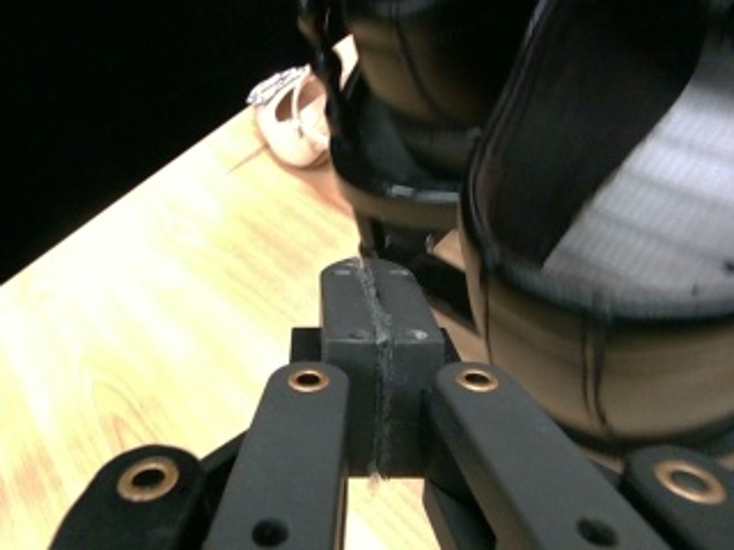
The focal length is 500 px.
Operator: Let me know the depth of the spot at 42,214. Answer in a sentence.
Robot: It's roughly 38 inches from the lens.
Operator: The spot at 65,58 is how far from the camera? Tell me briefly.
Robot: About 34 inches from the camera.
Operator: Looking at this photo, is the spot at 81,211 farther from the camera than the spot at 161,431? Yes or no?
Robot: yes
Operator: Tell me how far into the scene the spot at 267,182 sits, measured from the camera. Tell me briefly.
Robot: About 17 inches from the camera.
